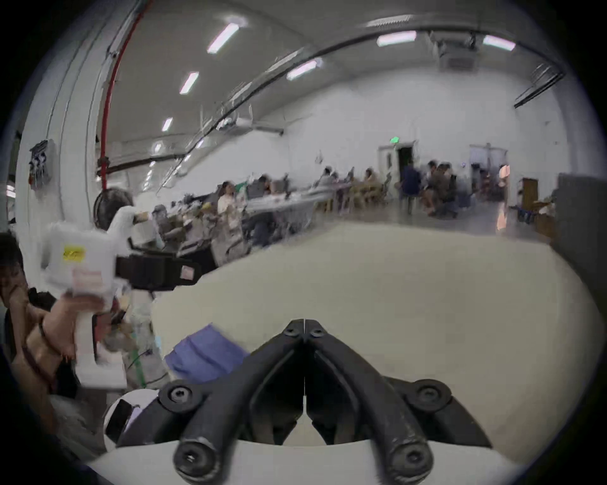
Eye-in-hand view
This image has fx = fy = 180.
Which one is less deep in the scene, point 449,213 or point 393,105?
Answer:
point 449,213
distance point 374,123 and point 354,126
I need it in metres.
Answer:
0.84 metres
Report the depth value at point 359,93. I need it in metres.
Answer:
5.35 metres
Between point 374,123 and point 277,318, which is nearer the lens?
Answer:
point 277,318
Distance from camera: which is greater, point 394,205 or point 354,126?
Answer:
point 354,126
